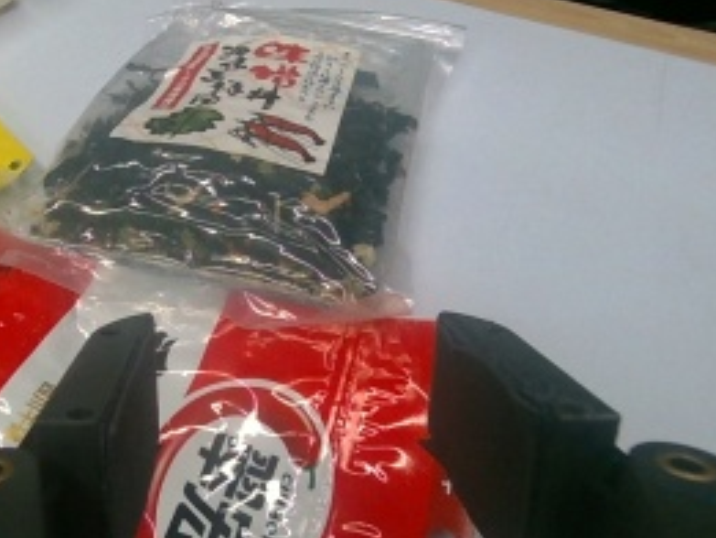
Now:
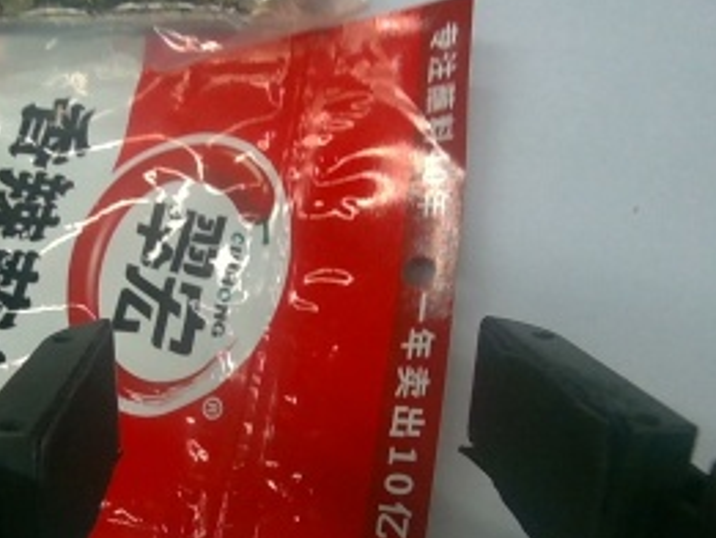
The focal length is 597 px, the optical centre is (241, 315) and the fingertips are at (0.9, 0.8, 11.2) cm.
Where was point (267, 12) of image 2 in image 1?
[331, 297]
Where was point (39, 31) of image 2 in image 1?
[142, 268]
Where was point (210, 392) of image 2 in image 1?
out of view
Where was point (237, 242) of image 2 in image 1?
[286, 482]
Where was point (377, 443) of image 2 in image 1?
out of view
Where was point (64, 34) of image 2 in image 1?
[163, 275]
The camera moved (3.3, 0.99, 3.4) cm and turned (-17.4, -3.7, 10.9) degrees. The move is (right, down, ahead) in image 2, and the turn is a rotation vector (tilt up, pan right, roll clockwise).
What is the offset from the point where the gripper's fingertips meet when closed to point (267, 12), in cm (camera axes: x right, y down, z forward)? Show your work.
Match in image 1: (331, 297)
Lens distortion: small
Corrected for the turn = (331, 297) rotated by (17.4, 3.7, -10.9) degrees = (354, 85)
Disparity in x = 354 − 267 = 87 px
Pixels from centre = 354 − 241 = 113 px
Depth = (focal length × move right − pixels from centre × move ahead) ÷ disparity = (597 × 3.3 − 113 × 3.4) ÷ 87 = (1970.1 − 384.2) ÷ 87 = 1585.9 ÷ 87 = 18.2 cm
Right of the camera = (x − centre x) × depth ÷ focal length = (267 − 241) × 18.2 ÷ 597 = 0.8 cm
Down from the camera = (y − centre y) × depth ÷ focal length = (12 − 315) × 18.2 ÷ 597 = -9.2 cm
Offset = (right, down, depth) − fingertips = (0.8, -9.2, 18.2) − (0.9, 0.8, 11.2) = (-0.1, -10.0, 7.0) cm
Between the fingers? no
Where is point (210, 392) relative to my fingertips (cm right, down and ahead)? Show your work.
Match in image 1: out of view, so can't triangulate
Estimated depth ≈ 15.3 cm
Right of the camera = (x − centre x) × depth ÷ focal length = (210 − 241) × 15.3 ÷ 597 = -0.8 cm
Down from the camera = (y − centre y) × depth ÷ focal length = (392 − 315) × 15.3 ÷ 597 = 2.0 cm
Offset = (right, down, depth) − fingertips = (-0.8, 2.0, 15.3) − (0.9, 0.8, 11.2) = (-1.7, 1.2, 4.1) cm
Between the fingers? no
